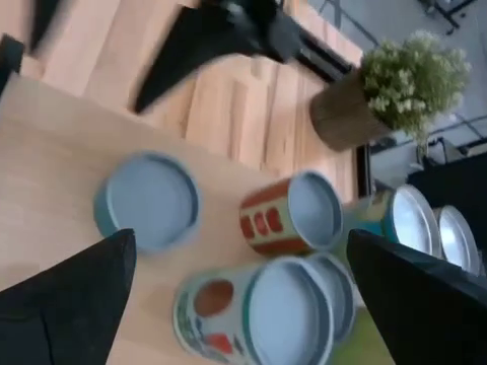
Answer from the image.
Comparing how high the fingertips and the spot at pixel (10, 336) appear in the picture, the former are higher.
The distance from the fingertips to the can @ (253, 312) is 3.0 in.
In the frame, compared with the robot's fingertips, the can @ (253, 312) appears lower.
